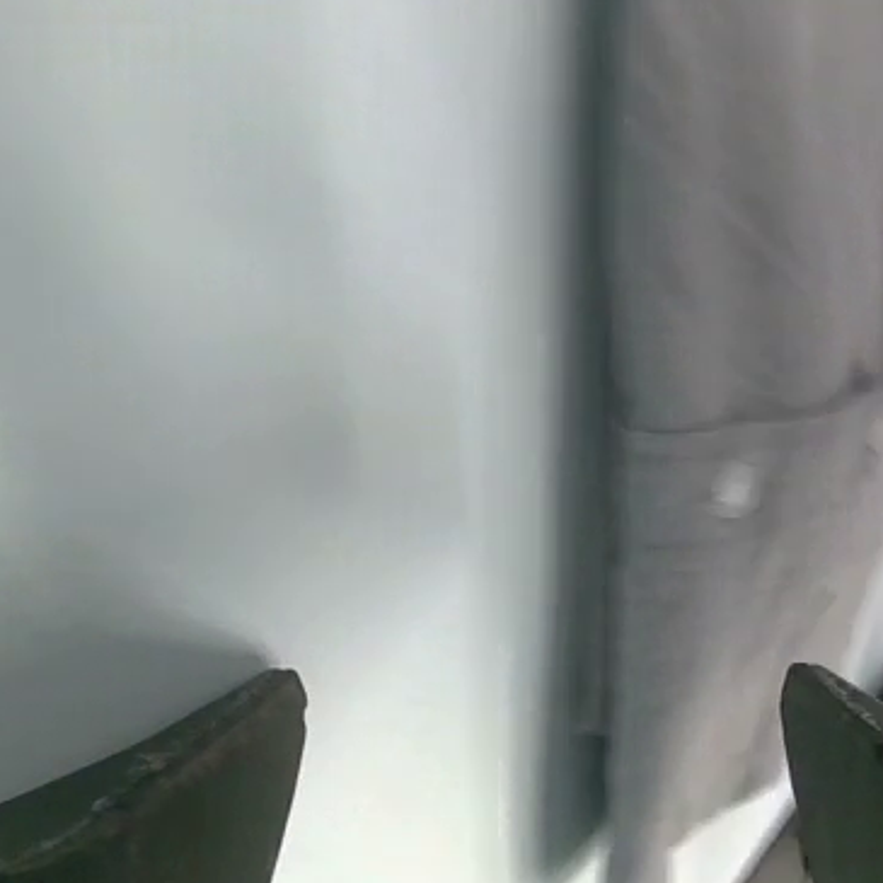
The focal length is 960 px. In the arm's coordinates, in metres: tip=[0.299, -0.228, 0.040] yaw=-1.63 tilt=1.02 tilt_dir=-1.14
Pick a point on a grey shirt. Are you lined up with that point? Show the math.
Grey shirt: at (743, 349)
Spot straight below the gripper: (387, 615)
Offset right in the picture ≈ 0.085 m
Offset up in the picture ≈ 0.032 m
Picture right, in the arm's axes = (cos(yaw), sin(yaw)) = (cos(-1.63), sin(-1.63)) = (-0.059, -0.998)
Picture up, in the arm's axes = (-sin(yaw), cos(yaw)) = (0.998, -0.059)
Move = offset right × picture right + offset up × picture up = 0.085 × (-0.059, -0.998) + 0.032 × (0.998, -0.059) = (0.027, -0.087) m
New position = tip + move = (0.299, -0.228) + (0.027, -0.087) = (0.326, -0.315) m
Distance to move = √(0.027² + (-0.087)²) = 0.091 m
Lined up (within 0.02 m)? 0.091 ≥ 0.02, so no
